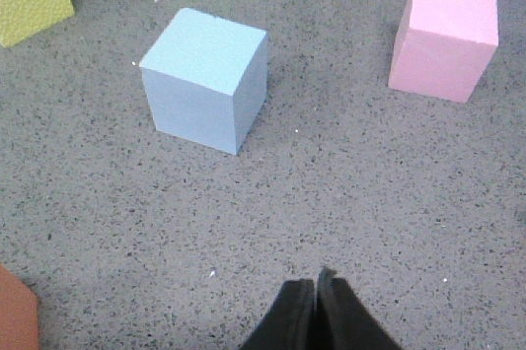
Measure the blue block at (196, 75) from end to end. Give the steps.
True size ≈ 8.9 cm
Edges: (143, 59), (265, 97)
Apparent size = sqrt((265 - 143)^2 + (97 - 59)^2) = 128 px
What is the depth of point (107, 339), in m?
0.263
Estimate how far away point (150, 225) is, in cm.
30.0
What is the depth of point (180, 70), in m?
0.289
